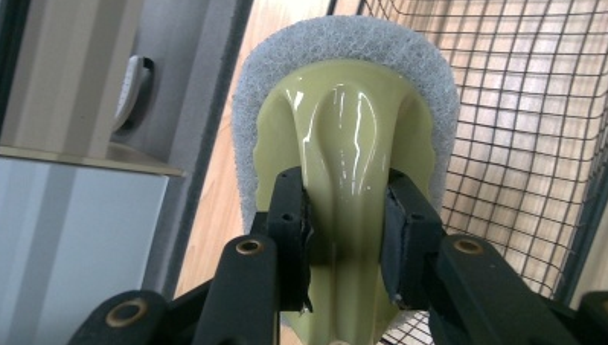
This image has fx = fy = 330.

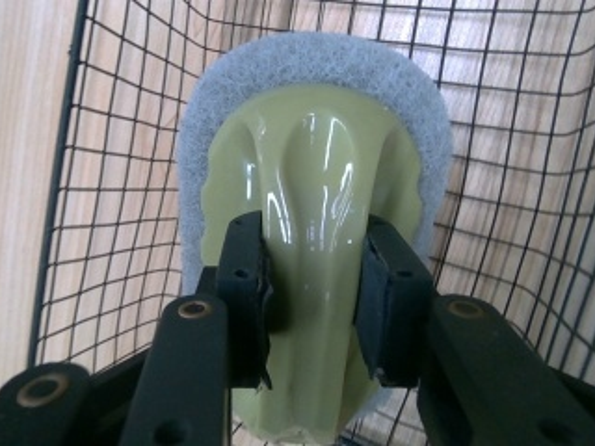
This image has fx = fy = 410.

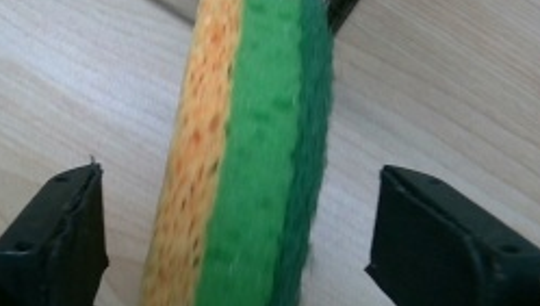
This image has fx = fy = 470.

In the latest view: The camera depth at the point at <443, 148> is 19.3 cm.
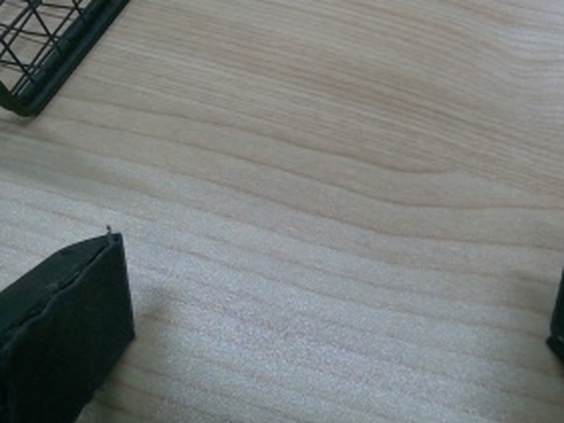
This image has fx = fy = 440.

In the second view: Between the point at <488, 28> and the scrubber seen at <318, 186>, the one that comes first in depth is the scrubber seen at <318, 186>.
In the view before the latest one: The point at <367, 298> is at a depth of 17.9 cm.
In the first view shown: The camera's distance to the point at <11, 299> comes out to 103.4 cm.
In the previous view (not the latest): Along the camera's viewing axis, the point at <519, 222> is 19.2 cm out.
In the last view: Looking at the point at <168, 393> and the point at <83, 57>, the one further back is the point at <83, 57>.
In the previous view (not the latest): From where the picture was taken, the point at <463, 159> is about 19.3 cm away.
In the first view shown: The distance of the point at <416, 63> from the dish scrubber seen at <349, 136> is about 3.7 cm.
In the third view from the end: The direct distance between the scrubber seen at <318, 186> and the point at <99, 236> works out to 16.6 cm.
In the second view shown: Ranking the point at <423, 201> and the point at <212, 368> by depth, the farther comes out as the point at <423, 201>.
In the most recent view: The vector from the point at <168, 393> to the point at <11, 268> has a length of 5.0 cm.
